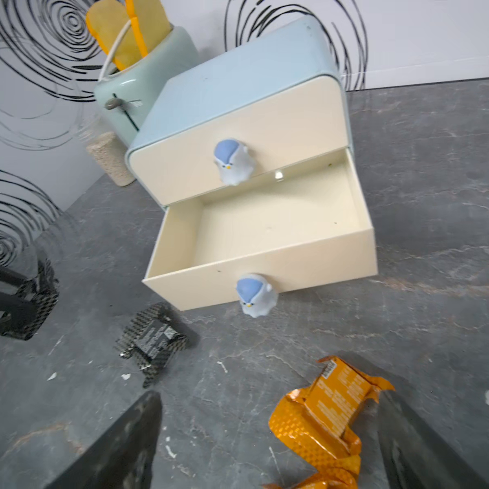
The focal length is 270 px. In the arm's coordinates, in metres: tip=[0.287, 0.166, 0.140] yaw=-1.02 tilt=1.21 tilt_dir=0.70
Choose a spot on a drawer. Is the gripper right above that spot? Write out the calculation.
Drawer: at (287, 226)
Spot straight below the gripper: (335, 448)
Gap right in the image ≈ -0.014 m
Gap up in the image ≈ 0.154 m
Image right, in the arm's axes = (cos(yaw), sin(yaw)) = (cos(-1.02), sin(-1.02)) = (0.523, -0.852)
Image up, in the arm's axes = (-sin(yaw), cos(yaw)) = (0.852, 0.523)
Move = gap right · image right + gap up · image up = -0.014 · (0.523, -0.852) + 0.154 · (0.852, 0.523) = (0.124, 0.092) m
Goal = tip + move = (0.287, 0.166) + (0.124, 0.092) = (0.411, 0.258) m
Distance to move = √(0.124² + 0.092²) = 0.154 m
Lined up (within 0.02 m)? 0.154 ≥ 0.02, so no
